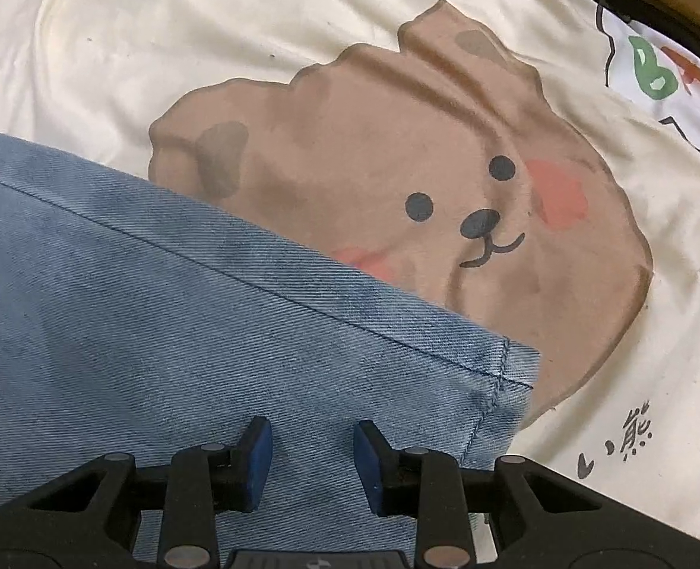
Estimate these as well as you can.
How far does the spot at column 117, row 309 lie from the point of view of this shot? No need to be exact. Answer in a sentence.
Judging by eye, the spot at column 117, row 309 is 14 centimetres from the camera.
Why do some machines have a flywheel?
A flywheel stores rotational energy and helps keep a machine's speed steady.
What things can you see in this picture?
A piece of blue denim, a cream sheet printed with a brown cartoon bear, and a black gripper.
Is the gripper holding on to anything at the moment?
No, its jaws look open and empty
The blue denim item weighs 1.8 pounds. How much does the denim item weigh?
1.8 pounds
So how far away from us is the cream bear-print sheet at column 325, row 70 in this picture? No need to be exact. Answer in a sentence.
The cream bear-print sheet at column 325, row 70 has a depth from the camera of 17 centimetres.
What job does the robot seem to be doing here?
Probably handling or folding denim clothing
